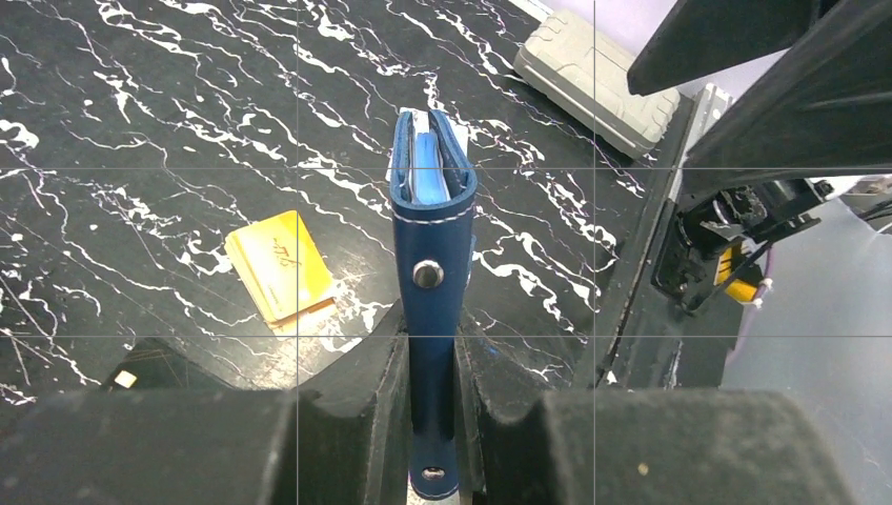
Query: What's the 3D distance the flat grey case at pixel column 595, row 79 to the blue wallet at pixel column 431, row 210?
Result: Around 53 cm.
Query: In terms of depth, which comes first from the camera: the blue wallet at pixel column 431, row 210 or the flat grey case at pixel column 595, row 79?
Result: The blue wallet is nearer the lens.
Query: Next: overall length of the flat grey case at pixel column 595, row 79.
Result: About 20 cm, I think.
